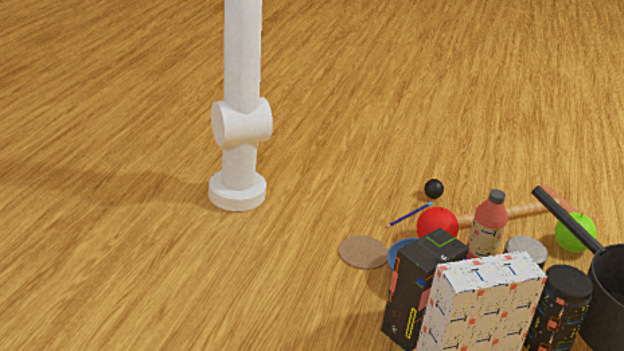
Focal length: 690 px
Can you tell how far point [413, 311] is from the camera? Tell me briefly.
=> The camera is 104 cm from point [413, 311].
Give me the range from the camera to the box at [478, 316]. Tell me briefly.
=> Approximately 97 cm.
How far is the bottle at [487, 226] from me, looking through this camera? Tell me briefly.
=> It's roughly 123 cm from the lens.
Compare point [591, 287] with the coaster at [363, 252]: which one is closer to the camera? Tell me briefly.
=> The closer one is point [591, 287].
Can you tell me whether point [417, 253] or point [311, 101] is closer to the camera? Tell me briefly.
=> The closer one is point [417, 253].
How much distance separates the camera from point [377, 23]? Tell me briefly.
=> Roughly 229 cm.
Is point [436, 74] out past 400 cm from the camera? Reply YES or NO.
=> NO.
